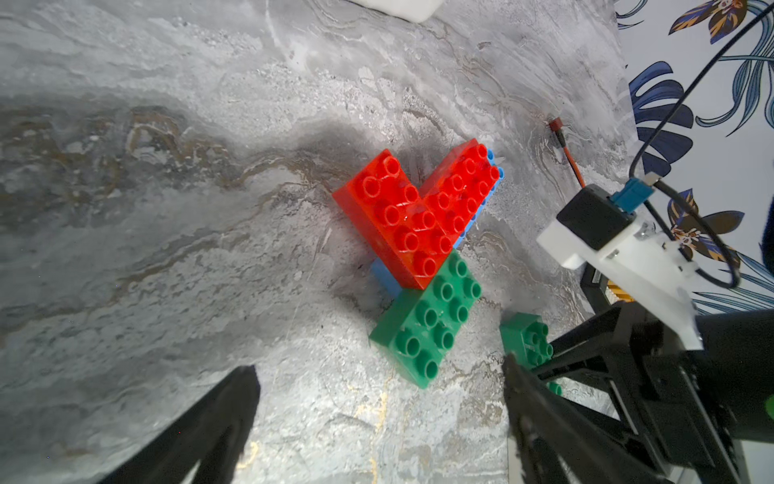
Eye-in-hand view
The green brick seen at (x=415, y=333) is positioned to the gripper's right.
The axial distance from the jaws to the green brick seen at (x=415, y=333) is 3 centimetres.
